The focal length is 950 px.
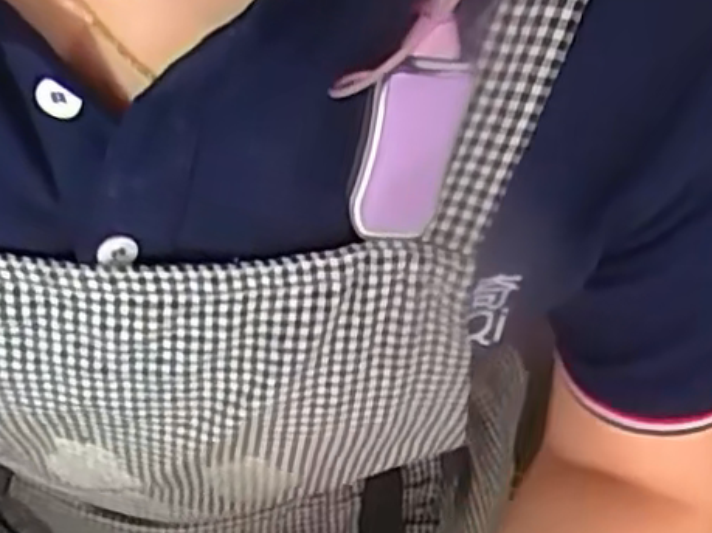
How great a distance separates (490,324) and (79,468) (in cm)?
17.0

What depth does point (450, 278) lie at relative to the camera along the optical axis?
28.0 cm

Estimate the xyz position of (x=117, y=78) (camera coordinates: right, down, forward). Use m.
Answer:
(-0.063, -0.050, 0.249)

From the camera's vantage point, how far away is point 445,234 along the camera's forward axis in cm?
27.4

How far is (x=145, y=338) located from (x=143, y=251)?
3.0 centimetres

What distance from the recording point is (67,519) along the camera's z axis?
495mm

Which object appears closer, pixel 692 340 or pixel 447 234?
pixel 447 234

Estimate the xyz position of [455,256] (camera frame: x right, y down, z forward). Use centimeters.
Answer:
(2.8, -0.3, 27.6)

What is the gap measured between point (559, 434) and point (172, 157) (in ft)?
0.877

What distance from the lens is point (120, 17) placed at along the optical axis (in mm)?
244

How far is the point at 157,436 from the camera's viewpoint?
325 millimetres

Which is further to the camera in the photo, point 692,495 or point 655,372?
point 692,495

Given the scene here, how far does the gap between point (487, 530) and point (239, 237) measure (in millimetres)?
367

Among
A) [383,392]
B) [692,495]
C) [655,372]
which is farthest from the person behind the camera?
[692,495]

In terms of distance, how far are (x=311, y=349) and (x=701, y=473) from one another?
207mm

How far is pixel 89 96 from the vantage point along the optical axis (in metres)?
0.248

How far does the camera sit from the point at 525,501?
0.450m

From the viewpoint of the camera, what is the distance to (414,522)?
0.526 meters

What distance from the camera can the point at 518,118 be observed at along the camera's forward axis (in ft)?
0.847

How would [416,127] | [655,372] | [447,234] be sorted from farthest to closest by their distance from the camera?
1. [655,372]
2. [447,234]
3. [416,127]

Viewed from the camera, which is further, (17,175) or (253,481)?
(253,481)

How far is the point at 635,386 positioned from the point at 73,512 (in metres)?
0.294

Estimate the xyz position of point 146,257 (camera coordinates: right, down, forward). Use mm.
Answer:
(-61, -2, 274)
